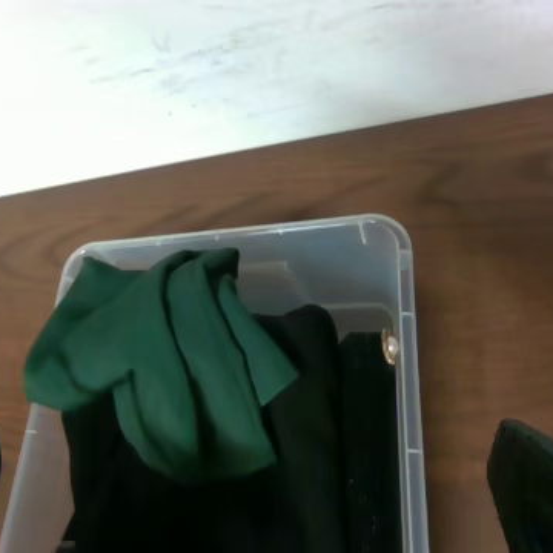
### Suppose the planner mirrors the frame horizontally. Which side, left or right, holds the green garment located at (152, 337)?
right

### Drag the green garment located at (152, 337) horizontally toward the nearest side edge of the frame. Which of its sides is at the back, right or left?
right

